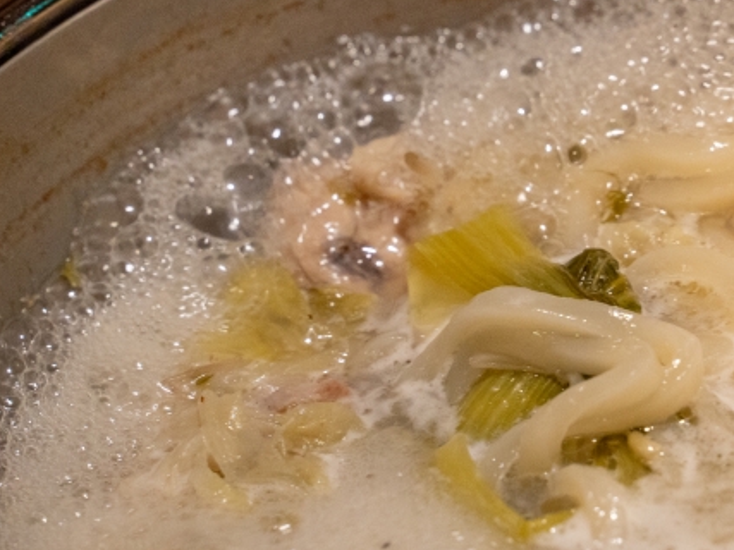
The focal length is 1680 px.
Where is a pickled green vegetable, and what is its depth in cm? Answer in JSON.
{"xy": [478, 265], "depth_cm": 24.6}
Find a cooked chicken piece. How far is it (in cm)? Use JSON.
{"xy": [353, 215], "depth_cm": 26.6}
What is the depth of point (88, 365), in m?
0.26
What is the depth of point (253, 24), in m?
0.28
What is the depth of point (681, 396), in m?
0.22
